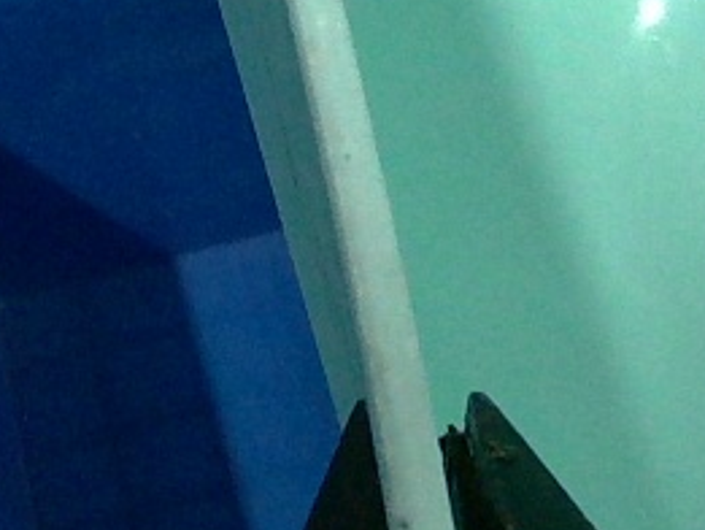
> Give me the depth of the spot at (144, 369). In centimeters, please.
About 39.0cm
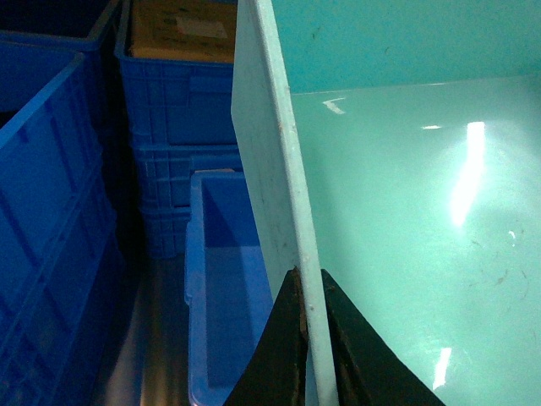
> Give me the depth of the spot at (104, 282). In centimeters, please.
About 64.4cm
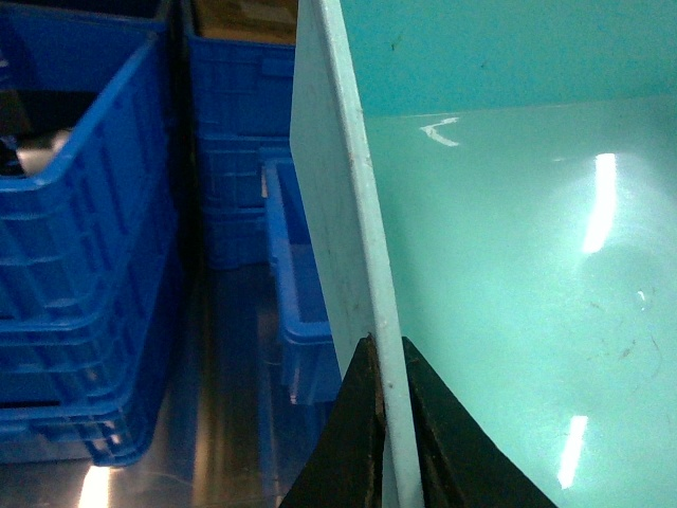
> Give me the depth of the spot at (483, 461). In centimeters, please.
About 6.4cm
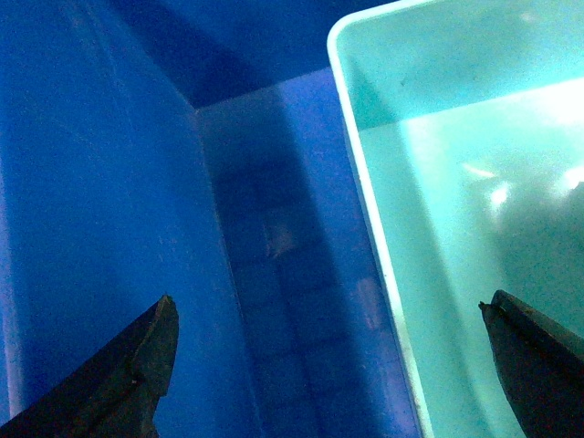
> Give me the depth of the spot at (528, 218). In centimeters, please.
About 22.5cm
